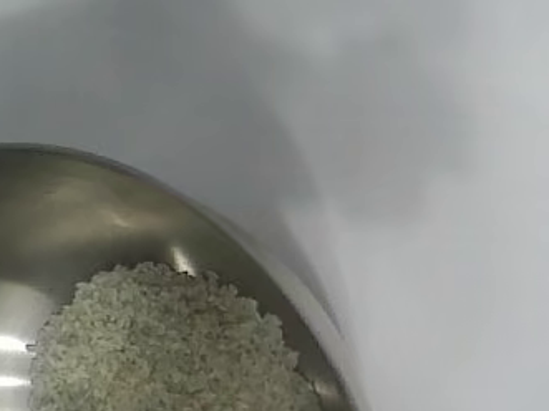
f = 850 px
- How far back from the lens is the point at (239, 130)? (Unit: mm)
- 296 mm.
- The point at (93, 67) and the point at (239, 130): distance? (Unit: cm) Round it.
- 6 cm or so.
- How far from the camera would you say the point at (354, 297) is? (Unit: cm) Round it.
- The camera is 28 cm from the point at (354, 297).
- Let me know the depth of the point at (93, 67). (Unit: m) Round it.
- The camera is 0.31 m from the point at (93, 67).
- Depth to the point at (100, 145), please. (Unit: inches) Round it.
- Approximately 12 in.
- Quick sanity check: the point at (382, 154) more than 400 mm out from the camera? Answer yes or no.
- No.
